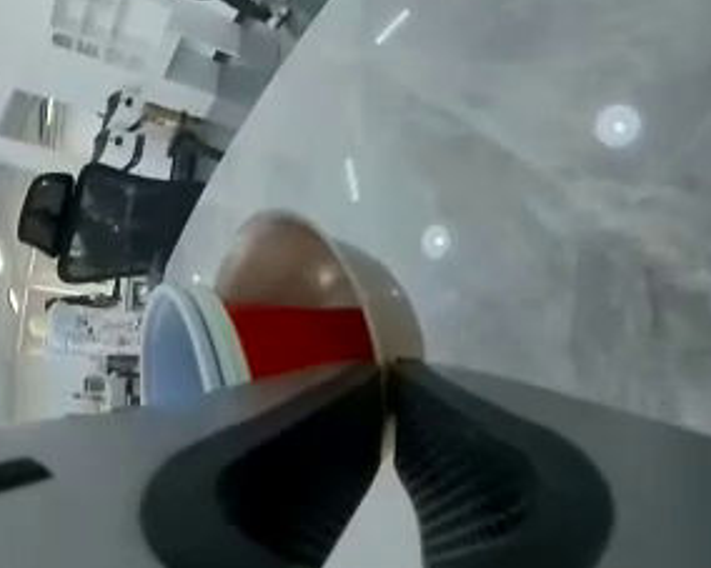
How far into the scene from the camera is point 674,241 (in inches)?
4.46

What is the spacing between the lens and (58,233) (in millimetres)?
1287

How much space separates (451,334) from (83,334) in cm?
61.3

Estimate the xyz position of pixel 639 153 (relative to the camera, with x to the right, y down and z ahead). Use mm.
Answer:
(115, -46, 120)

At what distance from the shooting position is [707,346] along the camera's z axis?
0.106m

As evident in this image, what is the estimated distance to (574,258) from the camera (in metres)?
0.147

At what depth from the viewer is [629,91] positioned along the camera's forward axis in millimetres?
119

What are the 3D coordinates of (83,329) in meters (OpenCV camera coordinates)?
(-0.436, 0.094, 0.567)

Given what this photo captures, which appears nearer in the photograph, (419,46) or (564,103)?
(564,103)

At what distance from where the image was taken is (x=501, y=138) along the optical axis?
17.2 cm

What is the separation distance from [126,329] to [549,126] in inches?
26.90

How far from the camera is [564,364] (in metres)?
0.151

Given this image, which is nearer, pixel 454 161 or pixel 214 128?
pixel 454 161

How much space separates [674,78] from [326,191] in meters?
0.251

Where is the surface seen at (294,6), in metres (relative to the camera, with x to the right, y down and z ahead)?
(-0.504, -1.982, 2.242)

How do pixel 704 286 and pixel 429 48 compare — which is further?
pixel 429 48

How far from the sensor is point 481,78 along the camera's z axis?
0.591 feet

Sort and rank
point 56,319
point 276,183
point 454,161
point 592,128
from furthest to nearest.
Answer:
point 56,319 → point 276,183 → point 454,161 → point 592,128

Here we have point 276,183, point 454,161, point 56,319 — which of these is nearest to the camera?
point 454,161

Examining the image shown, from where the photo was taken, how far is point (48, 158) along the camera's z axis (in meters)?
3.785

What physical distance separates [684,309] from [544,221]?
0.070m

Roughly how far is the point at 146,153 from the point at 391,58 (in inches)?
158.43

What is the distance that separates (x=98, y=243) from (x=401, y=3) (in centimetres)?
152.1
